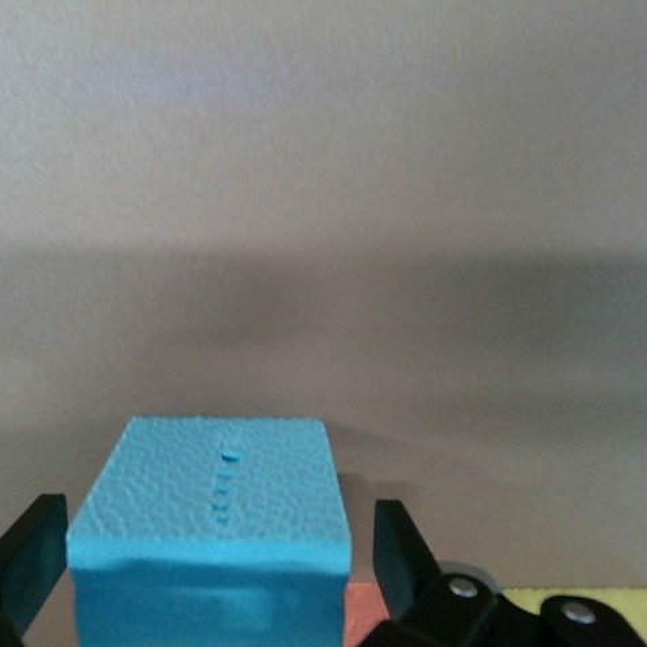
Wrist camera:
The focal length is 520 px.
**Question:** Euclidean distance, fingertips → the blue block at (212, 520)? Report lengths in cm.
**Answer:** The blue block at (212, 520) is 6.0 centimetres away.

